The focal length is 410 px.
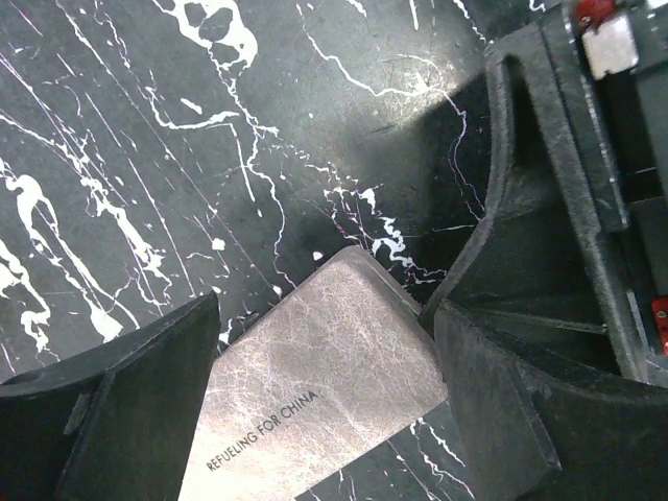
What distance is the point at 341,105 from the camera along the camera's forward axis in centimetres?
17.8

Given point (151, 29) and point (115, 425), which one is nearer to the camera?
point (115, 425)

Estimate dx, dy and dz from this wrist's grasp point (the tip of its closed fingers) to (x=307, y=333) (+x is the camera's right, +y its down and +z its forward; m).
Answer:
(-0.006, 0.014, 0.016)

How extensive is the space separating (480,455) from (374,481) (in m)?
0.14

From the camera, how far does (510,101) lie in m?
0.09

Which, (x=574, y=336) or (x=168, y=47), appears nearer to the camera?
(x=574, y=336)

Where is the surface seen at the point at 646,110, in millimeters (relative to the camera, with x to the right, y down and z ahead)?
(63, -28, 80)

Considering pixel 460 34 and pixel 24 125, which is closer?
pixel 460 34

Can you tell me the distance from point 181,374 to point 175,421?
12mm

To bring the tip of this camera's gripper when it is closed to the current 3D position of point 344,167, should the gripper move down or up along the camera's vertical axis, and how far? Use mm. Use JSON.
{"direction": "up", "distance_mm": 57}

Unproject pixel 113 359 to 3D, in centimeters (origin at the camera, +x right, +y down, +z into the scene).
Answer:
(-4.5, 2.2, 8.6)

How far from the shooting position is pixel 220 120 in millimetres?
185

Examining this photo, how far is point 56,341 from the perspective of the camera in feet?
0.73

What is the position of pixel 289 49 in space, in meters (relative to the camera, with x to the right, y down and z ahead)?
(-0.016, -0.087, 0.175)

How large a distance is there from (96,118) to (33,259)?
84mm

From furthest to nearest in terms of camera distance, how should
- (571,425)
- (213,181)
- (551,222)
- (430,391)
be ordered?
(213,181) → (430,391) → (551,222) → (571,425)

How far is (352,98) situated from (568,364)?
0.441 ft

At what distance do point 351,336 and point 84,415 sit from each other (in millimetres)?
106

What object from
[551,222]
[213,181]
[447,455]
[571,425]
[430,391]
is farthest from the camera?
[447,455]

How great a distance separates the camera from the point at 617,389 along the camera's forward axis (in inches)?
2.68

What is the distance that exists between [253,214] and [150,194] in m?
0.05

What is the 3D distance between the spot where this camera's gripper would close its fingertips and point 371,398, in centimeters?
4.8

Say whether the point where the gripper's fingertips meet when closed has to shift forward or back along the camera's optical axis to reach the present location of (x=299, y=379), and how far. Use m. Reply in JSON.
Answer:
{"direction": "forward", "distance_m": 0.021}

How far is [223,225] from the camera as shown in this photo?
19.7 centimetres

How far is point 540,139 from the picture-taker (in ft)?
0.33

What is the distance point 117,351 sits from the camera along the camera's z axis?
91 millimetres

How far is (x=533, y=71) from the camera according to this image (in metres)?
0.09
